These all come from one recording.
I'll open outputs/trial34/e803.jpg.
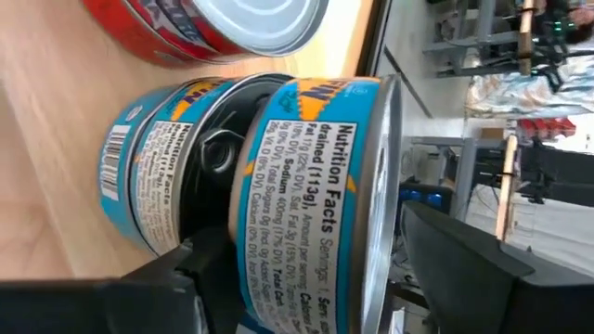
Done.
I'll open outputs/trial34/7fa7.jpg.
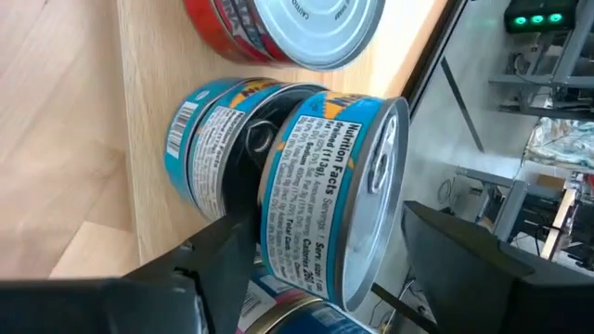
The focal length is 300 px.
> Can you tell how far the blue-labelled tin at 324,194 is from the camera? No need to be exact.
9 centimetres
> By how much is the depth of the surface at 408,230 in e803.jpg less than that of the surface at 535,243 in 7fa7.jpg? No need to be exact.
242 centimetres
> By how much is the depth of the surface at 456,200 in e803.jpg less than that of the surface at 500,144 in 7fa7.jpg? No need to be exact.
90 centimetres
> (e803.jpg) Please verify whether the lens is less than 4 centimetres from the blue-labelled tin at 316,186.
no
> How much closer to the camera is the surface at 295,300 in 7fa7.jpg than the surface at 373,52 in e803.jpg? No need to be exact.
22 centimetres
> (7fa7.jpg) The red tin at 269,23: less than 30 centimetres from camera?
yes
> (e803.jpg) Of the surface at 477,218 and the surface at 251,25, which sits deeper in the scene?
the surface at 477,218
